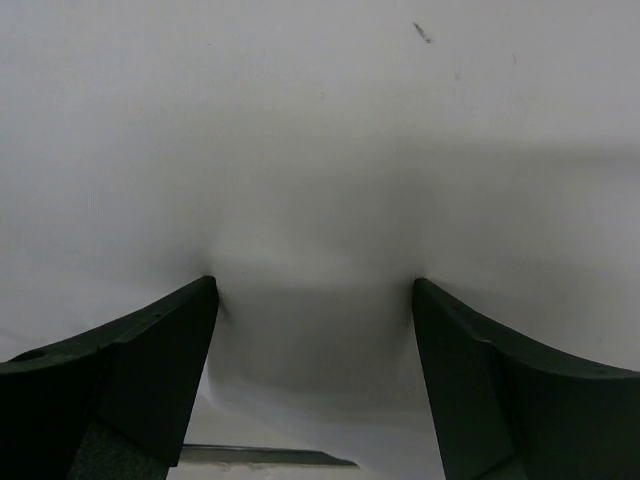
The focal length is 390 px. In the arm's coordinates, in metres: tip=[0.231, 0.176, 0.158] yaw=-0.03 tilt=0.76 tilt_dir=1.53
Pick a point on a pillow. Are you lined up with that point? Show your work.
Pillow: at (320, 151)
Where the gripper would land if lowered vertically: (313, 287)
Gap right in the picture ≈ 0.003 m
Gap up in the picture ≈ 0.049 m
Picture right, in the arm's axes = (cos(yaw), sin(yaw)) = (cos(-0.03), sin(-0.03)) = (1.000, -0.030)
Picture up, in the arm's axes = (-sin(yaw), cos(yaw)) = (0.030, 1.000)
Move = gap right * picture right + gap up * picture up = 0.003 * (1.000, -0.030) + 0.049 * (0.030, 1.000) = (0.004, 0.049) m
Target = tip + move = (0.231, 0.176) + (0.004, 0.049) = (0.235, 0.225) m
Length of the move = sqrt(0.004^2 + 0.049^2) = 0.049 m
Lined up (within 0.02 m)? 0.049 >= 0.02, so no
